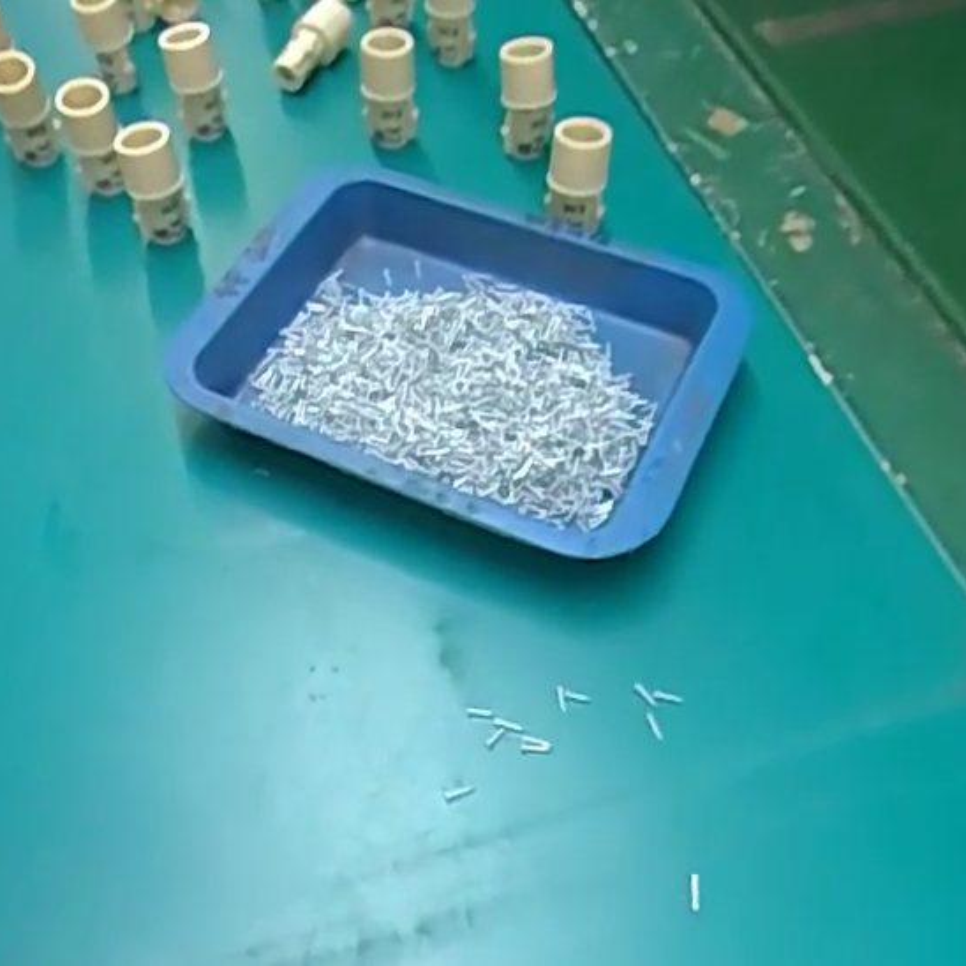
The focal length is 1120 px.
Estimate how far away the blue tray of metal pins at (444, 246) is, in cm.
35.2
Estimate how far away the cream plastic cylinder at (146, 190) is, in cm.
39.9
